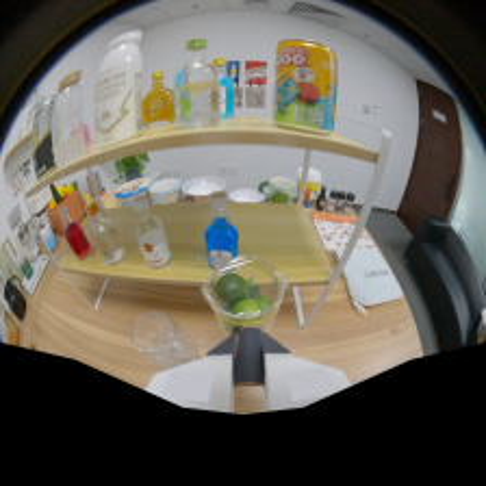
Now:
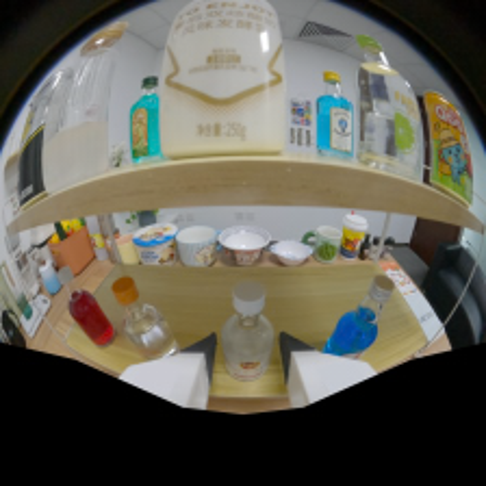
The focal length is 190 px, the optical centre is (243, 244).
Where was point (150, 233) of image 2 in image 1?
[129, 187]
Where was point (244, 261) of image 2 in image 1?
[202, 205]
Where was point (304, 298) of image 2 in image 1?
hidden
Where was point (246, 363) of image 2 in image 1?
[145, 246]
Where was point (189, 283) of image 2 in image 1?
hidden
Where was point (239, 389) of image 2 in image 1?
[150, 274]
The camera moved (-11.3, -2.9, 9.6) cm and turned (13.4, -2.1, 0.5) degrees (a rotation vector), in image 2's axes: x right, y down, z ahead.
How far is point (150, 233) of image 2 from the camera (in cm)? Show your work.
In image 1: (129, 187)
Lens distortion: too large to triangulate
Depth ≈ 53.0 cm
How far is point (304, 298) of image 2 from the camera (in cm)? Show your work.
In image 1: hidden, so can't triangulate
Depth ≈ 22.7 cm
